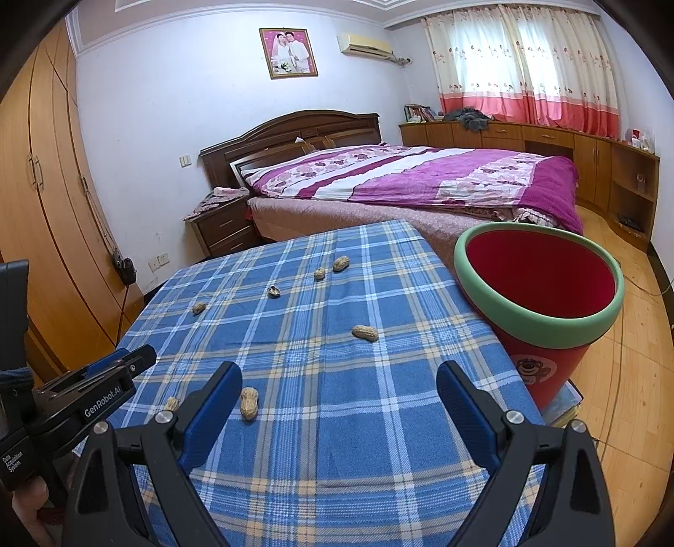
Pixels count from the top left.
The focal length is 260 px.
A straight line from the surface at x=466, y=157 to the surface at x=493, y=233 would be 141.9 cm long.
Of the surface at x=351, y=139 and the surface at x=493, y=233, the one nearer the lens is the surface at x=493, y=233.
The surface at x=359, y=359 has a depth from the camera of 23.8 cm.
Of the pair the surface at x=295, y=338 and the surface at x=466, y=157, the one farther out is the surface at x=466, y=157.
From the viewpoint of this photo, the surface at x=546, y=398 is 25.0 cm away.
The camera is separated from the surface at x=260, y=91 by 174.2 cm.
